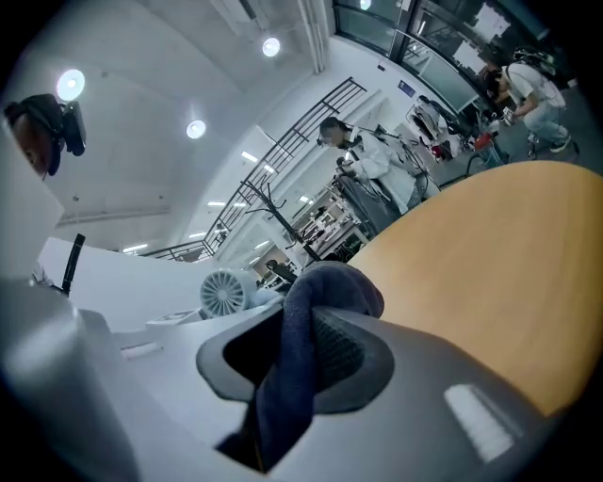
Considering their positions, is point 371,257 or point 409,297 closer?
point 409,297

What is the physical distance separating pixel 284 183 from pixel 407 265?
367.1 cm

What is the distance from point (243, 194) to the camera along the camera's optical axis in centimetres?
418.2

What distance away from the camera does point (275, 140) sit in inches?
147.16

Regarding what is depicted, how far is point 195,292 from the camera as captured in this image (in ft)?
6.748

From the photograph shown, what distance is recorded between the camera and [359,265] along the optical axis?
65.0 cm

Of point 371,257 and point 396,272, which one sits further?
point 371,257

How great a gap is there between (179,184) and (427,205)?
208.79 inches

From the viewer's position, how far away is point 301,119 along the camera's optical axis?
3.252 metres

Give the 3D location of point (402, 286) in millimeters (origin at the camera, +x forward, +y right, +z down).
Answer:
(324, 278, 133)

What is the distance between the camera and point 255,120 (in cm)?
346.1

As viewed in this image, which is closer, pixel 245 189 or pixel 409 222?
pixel 409 222

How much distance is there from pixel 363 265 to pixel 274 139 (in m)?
4.485

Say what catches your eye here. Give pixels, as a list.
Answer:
- dark cloth (329, 281)

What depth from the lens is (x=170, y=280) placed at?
71.35 inches

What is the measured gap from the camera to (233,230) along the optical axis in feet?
13.474

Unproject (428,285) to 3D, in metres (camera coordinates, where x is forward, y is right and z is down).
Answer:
(0.254, 0.298, 0.112)

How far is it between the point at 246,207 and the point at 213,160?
72.00 inches
